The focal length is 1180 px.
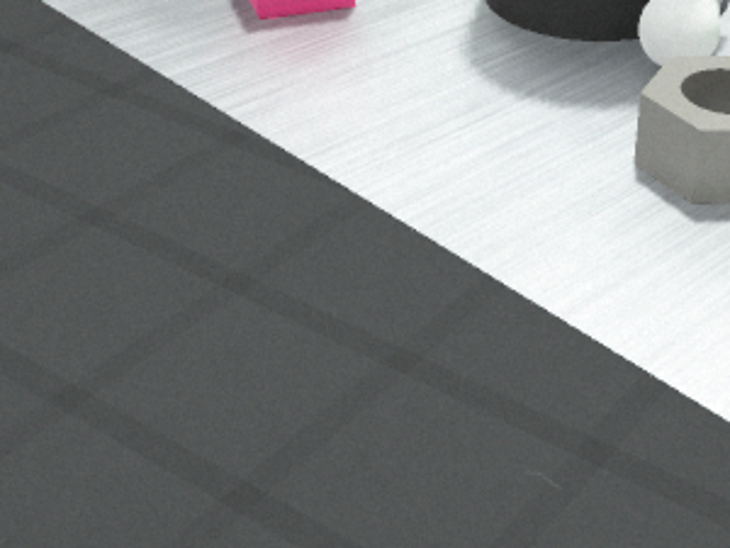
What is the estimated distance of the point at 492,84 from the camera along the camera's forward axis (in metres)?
0.331

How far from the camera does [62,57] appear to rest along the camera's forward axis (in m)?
0.355

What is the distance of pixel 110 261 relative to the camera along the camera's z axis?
27.1cm

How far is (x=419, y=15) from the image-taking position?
1.213 ft

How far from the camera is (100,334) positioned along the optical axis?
0.821ft

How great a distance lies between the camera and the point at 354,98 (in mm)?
327

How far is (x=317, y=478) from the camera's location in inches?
8.40

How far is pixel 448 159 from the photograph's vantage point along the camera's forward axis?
0.982 feet

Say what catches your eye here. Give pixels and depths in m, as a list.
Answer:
- bulb [684,18]: 0.318 m
